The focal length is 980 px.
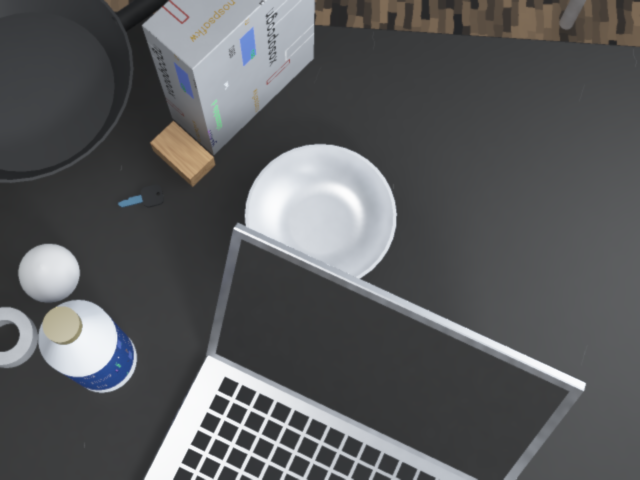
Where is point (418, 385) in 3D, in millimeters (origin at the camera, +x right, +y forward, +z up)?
(87, 864, -128)

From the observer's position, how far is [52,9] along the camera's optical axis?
1.070 meters

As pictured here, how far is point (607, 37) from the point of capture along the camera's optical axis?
201.0cm

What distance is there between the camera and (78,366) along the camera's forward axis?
83.9 centimetres

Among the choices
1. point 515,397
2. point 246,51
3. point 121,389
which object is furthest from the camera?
point 121,389

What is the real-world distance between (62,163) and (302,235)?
0.258 metres

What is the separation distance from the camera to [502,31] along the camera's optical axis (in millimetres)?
2011

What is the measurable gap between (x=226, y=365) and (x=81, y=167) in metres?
0.263

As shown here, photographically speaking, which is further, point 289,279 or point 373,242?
point 373,242

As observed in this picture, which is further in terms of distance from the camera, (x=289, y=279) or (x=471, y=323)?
(x=471, y=323)

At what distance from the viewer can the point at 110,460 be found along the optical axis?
37.20 inches

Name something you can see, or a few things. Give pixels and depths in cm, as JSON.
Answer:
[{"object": "block", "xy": [183, 153], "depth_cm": 101.0}, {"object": "ball", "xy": [49, 273], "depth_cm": 93.8}]

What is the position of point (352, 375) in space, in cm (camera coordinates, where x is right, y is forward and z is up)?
(3.0, 89.2, -12.3)

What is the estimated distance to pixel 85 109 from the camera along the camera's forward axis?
104.3cm

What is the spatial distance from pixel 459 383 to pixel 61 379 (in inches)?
15.55

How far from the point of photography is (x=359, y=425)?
941mm

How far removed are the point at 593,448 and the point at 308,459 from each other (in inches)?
10.94

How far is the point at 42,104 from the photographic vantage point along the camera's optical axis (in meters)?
1.044
